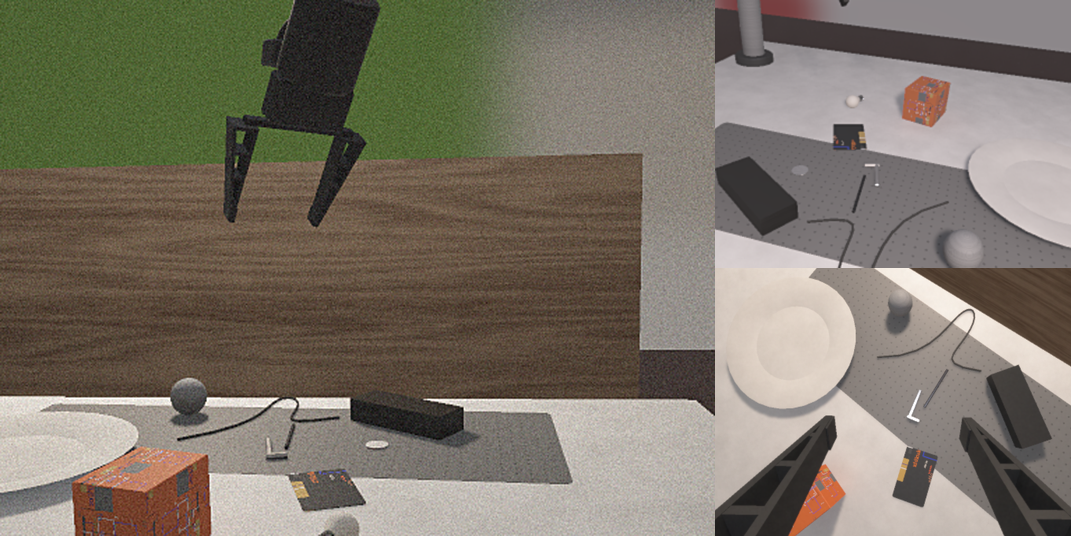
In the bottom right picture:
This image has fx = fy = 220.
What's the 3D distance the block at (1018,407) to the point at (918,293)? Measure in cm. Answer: 26.2 cm
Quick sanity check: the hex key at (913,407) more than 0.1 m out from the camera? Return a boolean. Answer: True
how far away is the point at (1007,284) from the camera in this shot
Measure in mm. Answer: Somewhere near 682 mm.
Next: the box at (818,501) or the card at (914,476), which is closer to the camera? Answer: The box sits closer.
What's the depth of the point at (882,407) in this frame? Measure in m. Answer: Looks like 0.377 m.
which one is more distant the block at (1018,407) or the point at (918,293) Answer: I think the point at (918,293).
